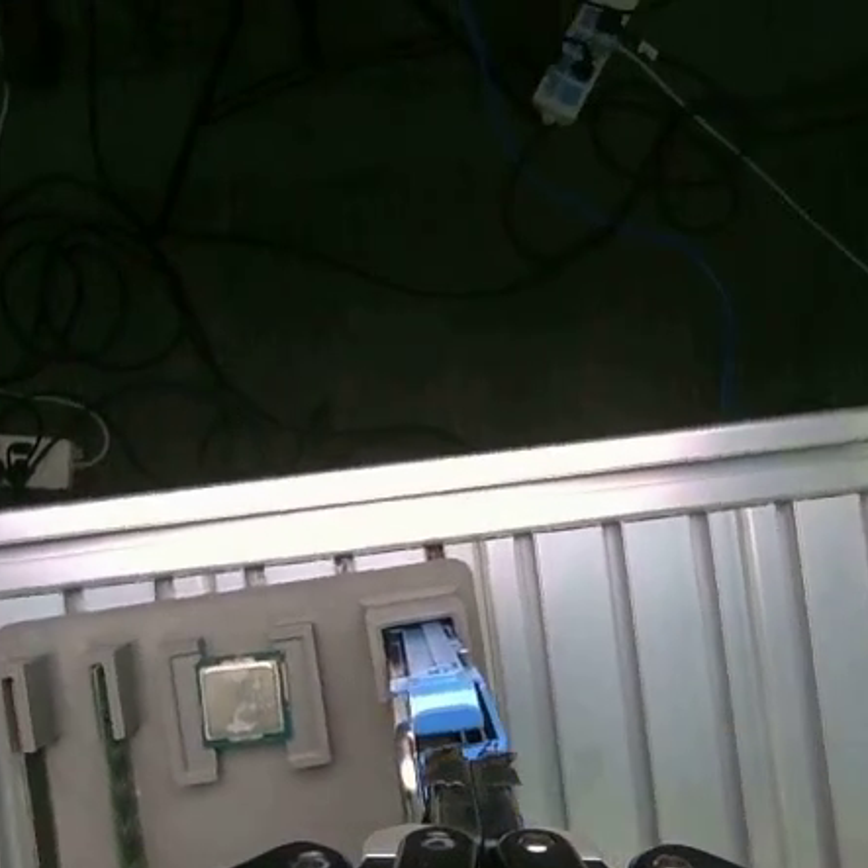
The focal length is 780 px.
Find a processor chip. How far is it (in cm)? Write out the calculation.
Pixel: (241, 686)
Endpoints: (239, 657), (247, 743)
Apparent size = √((247 − 239)² + (743 − 657)²) = 86 px
True size ≈ 3.5 cm
Distance = focal length × true size ÷ apparent size = 780 × 3.5 ÷ 86 = 31.7 cm
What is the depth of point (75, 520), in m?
0.333
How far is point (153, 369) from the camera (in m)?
1.147
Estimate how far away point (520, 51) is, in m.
1.152
